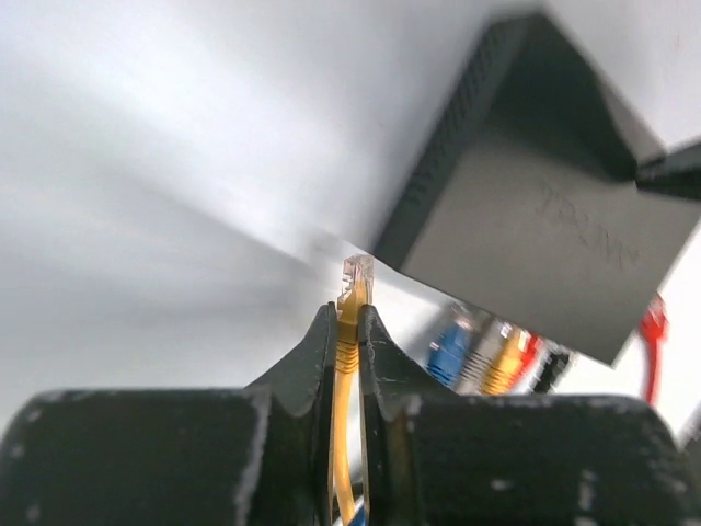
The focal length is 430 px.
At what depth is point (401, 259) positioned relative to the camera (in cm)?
15.5

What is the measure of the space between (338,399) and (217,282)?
5.8cm

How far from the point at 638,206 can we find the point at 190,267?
193 mm

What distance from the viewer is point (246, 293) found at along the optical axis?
0.499ft

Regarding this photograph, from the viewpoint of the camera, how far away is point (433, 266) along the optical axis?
155mm

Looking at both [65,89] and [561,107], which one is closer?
[65,89]

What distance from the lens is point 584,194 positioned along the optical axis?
6.90 inches

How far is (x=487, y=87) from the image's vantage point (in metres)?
0.141

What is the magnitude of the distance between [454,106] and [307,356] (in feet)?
0.352

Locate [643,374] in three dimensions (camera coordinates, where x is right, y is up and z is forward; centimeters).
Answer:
(20.1, -7.5, 29.4)

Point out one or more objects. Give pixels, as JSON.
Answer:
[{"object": "yellow cable", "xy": [347, 367]}]

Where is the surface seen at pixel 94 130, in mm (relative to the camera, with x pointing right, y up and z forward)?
(-72, 38, 118)

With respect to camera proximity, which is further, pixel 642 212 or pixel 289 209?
pixel 642 212

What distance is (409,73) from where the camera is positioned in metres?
0.152

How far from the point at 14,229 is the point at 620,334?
0.260m

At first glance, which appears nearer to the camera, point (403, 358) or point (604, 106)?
point (403, 358)

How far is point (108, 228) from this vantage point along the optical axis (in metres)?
0.127

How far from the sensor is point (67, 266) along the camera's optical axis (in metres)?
0.126
